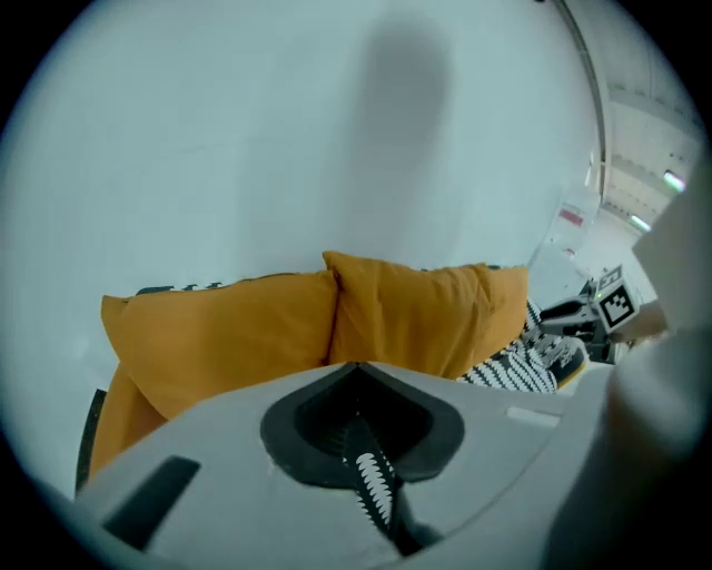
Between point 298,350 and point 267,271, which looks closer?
point 298,350

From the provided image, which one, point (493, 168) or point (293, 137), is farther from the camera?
point (493, 168)

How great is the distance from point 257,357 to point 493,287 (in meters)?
0.615

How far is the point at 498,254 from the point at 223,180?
1.053m

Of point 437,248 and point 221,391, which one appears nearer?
point 221,391

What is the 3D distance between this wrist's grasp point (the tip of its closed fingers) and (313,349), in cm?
21.0

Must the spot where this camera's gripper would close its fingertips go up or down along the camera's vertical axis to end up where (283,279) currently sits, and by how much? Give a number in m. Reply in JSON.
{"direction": "up", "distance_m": 0.056}

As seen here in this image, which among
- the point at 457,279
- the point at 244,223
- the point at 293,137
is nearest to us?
the point at 293,137

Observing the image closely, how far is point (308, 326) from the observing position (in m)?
0.277

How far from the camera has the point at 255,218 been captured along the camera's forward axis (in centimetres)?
30.6

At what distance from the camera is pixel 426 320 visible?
318 millimetres

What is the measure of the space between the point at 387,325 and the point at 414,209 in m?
0.309

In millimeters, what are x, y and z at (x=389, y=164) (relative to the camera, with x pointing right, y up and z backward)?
(74, 263, -326)

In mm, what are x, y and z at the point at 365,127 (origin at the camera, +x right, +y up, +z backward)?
(17, 311, -267)

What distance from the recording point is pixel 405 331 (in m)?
0.312

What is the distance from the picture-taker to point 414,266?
0.531 meters

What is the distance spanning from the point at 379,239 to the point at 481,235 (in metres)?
0.446

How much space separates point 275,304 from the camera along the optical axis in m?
0.250

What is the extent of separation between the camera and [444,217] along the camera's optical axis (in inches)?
17.90

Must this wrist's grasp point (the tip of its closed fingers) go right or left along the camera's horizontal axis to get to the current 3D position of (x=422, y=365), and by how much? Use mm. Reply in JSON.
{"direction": "right", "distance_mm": 137}

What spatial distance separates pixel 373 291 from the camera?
294 millimetres

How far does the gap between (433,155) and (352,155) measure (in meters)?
0.210

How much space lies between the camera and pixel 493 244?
2.016 ft

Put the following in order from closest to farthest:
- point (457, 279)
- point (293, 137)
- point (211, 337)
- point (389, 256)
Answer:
point (211, 337) → point (293, 137) → point (457, 279) → point (389, 256)

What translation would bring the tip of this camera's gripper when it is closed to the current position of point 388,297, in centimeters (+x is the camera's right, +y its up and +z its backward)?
(5.0, 2.4, -19.1)

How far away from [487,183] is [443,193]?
21.1 cm

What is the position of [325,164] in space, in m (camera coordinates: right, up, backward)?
(-0.062, 0.234, -0.291)
